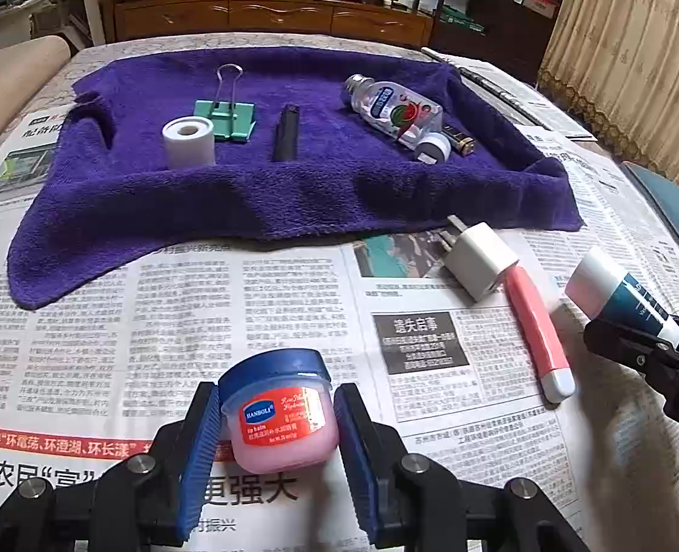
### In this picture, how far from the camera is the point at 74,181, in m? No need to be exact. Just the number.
0.14

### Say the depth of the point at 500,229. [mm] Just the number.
234

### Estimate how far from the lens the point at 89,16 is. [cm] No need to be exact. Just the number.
121

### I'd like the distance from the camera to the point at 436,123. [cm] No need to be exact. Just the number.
25

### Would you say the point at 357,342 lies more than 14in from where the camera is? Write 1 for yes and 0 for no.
0

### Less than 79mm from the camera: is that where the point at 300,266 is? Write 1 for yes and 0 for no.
0

